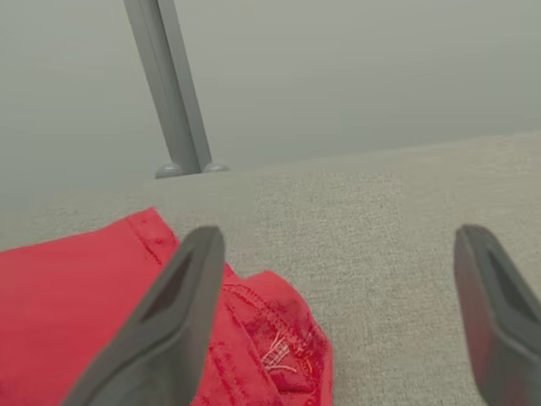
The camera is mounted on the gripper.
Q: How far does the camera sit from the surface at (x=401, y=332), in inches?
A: around 9.6 inches
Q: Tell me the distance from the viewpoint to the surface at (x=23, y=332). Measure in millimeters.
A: around 254 millimeters
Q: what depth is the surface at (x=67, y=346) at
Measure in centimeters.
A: around 24.6 centimeters
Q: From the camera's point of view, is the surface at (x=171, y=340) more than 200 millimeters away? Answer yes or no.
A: no
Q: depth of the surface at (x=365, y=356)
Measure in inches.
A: around 9.3 inches
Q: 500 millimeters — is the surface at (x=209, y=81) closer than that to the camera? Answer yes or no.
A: no
